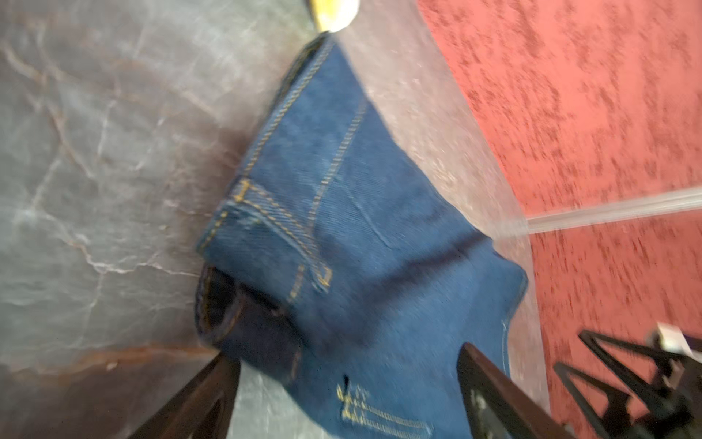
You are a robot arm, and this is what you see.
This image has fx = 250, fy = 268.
the surface at (569, 184) → the surface at (108, 349) length ... 87.5 cm.
sensor-to-surface at (188, 303) distance ... 10.8 cm.
the surface at (263, 72) behind the surface at (108, 349) (depth) ... 7.2 cm.
Euclidean distance the surface at (141, 386) to the surface at (440, 125) ... 40.6 cm.
sensor-to-surface at (141, 386) distance ... 9.3 cm.
